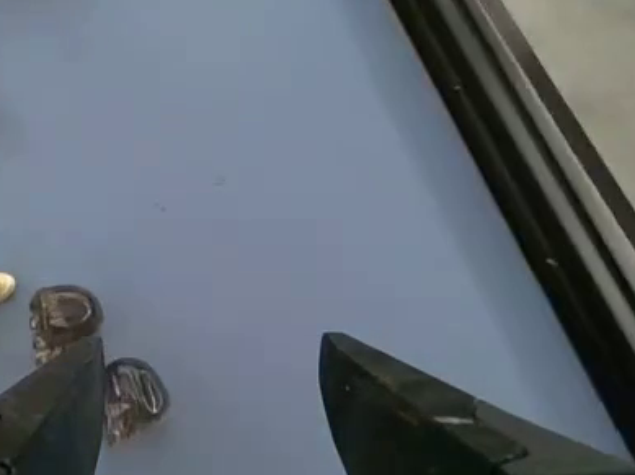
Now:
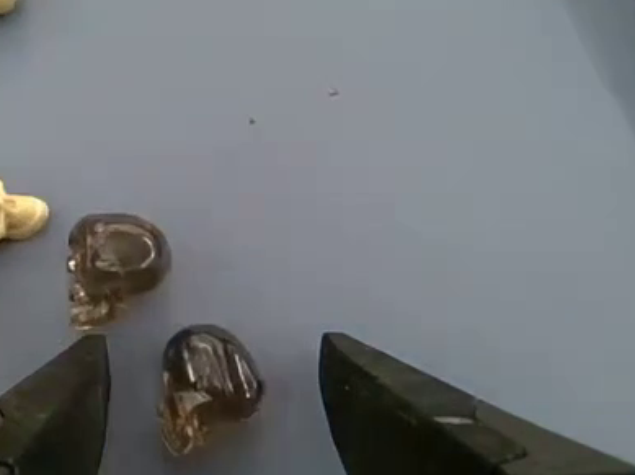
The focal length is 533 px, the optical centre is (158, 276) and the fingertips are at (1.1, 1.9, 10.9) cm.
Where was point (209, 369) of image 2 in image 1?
[129, 388]
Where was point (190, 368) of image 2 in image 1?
[117, 387]
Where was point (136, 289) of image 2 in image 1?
[78, 337]
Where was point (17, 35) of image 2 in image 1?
out of view
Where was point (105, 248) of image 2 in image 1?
[55, 310]
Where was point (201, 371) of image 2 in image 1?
[124, 389]
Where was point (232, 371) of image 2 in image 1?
[145, 388]
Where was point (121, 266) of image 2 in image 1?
[67, 322]
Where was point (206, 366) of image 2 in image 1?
[127, 385]
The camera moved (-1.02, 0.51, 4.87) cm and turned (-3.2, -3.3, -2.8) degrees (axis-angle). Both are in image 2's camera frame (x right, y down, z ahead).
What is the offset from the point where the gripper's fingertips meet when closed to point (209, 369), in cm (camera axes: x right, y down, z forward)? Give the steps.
In image 1: (129, 388)
Lens distortion: small
Without the rotation = (129, 388) rotated by (3.2, 3.3, 2.8) degrees = (155, 356)
Parallax in x = 155 − 209 = -54 px
Pixels from centre = 155 − 158 = -3 px
Depth = (focal length × move right − pixels from centre × move ahead) / parallax = (533 × (-1.02) − (-3) × 4.87) / (-54) = (-543.66 − (-14.61)) / (-54) = -529.05 / (-54) = 9.8 cm
Right of the camera = (x − centre x) × depth / focal length = (209 − 158) × 9.8 / 533 = 0.9 cm
Down from the camera = (y − centre y) × depth / focal length = (369 − 276) × 9.8 / 533 = 1.7 cm
From the fingertips = (right, down, depth) − fingertips = (0.9, 1.7, 9.8) − (1.1, 1.9, 10.9) = (-0.2, -0.2, -1.1) cm
Between the fingers? yes
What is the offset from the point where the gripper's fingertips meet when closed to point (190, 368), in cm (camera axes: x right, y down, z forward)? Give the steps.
In image 1: (117, 387)
Lens distortion: small
Without the rotation = (117, 387) rotated by (3.2, 3.3, 2.8) degrees = (143, 355)
Parallax in x = 143 − 190 = -47 px
Pixels from centre = 143 − 158 = -15 px
Depth = (focal length × move right − pixels from centre × move ahead) / parallax = (533 × (-1.02) − (-15) × 4.87) / (-47) = (-543.66 − (-73.05)) / (-47) = -470.61 / (-47) = 10.0 cm
Right of the camera = (x − centre x) × depth / focal length = (190 − 158) × 10.0 / 533 = 0.6 cm
Down from the camera = (y − centre y) × depth / focal length = (368 − 276) × 10.0 / 533 = 1.7 cm
From the fingertips = (right, down, depth) − fingertips = (0.6, 1.7, 10.0) − (1.1, 1.9, 10.9) = (-0.5, -0.2, -0.9) cm
Between the fingers? yes
